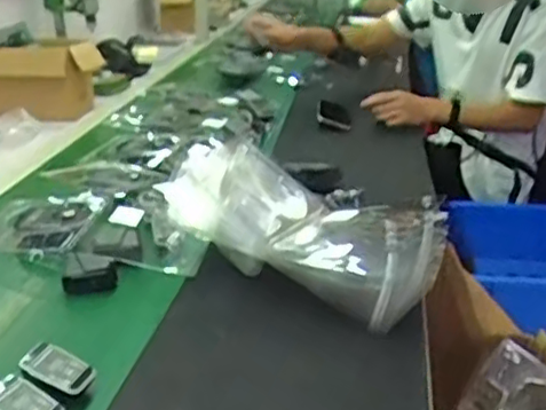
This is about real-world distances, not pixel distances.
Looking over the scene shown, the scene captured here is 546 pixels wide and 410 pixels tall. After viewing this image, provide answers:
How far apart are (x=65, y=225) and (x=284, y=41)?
1040 mm

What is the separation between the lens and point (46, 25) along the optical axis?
6.222 feet

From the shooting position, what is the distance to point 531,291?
1.324 m

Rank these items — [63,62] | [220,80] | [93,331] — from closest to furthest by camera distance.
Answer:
[93,331] < [63,62] < [220,80]

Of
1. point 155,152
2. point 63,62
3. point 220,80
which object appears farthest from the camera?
point 220,80

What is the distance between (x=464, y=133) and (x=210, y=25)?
1404 mm

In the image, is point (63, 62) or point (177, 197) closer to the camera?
point (177, 197)

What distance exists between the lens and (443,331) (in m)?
1.241

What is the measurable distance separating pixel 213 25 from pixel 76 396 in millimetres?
2327

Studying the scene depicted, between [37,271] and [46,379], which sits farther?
[37,271]

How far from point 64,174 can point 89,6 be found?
0.828m

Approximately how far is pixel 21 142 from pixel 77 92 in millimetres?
300

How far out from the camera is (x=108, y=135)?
1443 millimetres

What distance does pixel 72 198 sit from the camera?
1.121m

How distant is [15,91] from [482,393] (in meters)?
1.173

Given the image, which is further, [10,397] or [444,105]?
[444,105]

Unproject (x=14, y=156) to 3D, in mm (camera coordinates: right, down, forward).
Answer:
(-519, -98, 1415)

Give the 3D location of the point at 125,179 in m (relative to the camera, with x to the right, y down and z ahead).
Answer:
(-0.243, -0.042, 1.169)

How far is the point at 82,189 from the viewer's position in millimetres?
1136

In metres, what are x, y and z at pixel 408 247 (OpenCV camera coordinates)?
(0.153, 0.049, 0.817)

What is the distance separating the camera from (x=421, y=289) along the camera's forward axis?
87.9cm

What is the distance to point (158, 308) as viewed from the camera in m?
0.952

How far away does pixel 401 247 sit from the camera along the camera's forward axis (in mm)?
806
